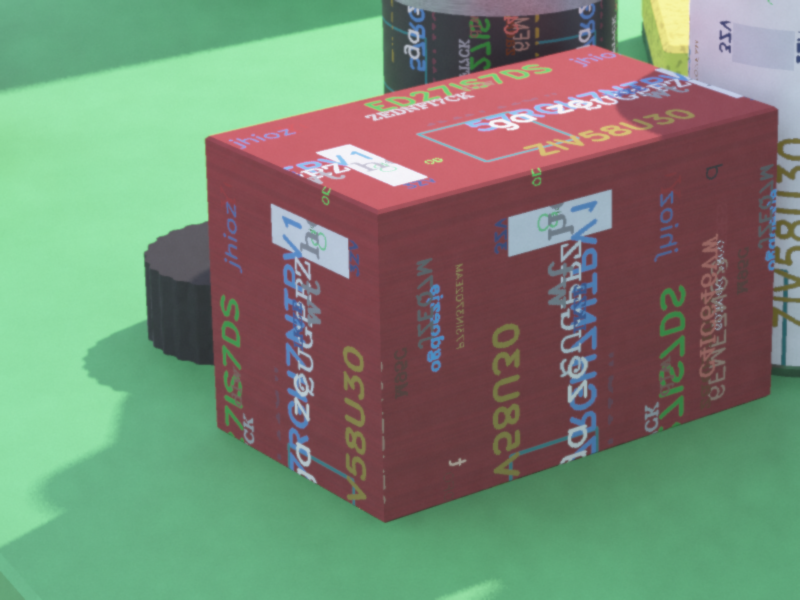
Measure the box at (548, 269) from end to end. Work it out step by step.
Physical size ≈ 14.7 cm
Edge pixels: (214, 348), (775, 216)
Size in pixels = sqrt((775 - 214)^2 + (348 - 216)^2) = 576 px
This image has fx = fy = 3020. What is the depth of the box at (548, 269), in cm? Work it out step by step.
Depth = focal length * physical size / size in pixels = 3020 * 14.7 / 576 = 77.1 cm
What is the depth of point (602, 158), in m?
0.73
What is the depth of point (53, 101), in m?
1.04
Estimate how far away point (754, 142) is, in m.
0.76
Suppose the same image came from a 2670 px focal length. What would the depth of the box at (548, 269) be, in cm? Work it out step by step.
Depth = focal length * physical size / size in pixels = 2670 * 14.7 / 576 = 68.1 cm
